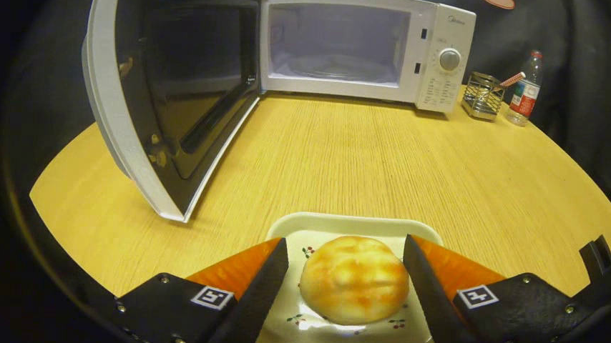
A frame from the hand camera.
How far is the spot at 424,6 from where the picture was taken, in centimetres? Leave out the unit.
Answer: 24.8
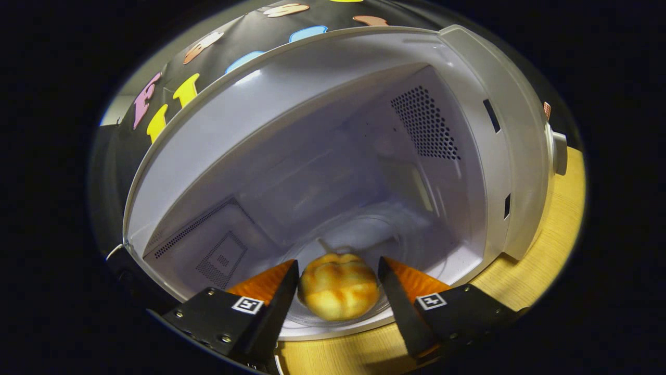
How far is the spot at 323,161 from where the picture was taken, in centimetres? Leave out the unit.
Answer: 26.3
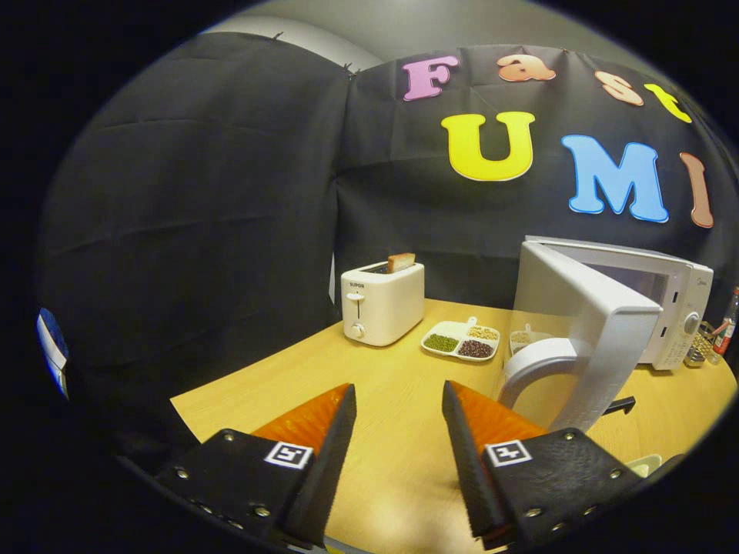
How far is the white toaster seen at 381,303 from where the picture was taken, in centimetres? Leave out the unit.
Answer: 44.4
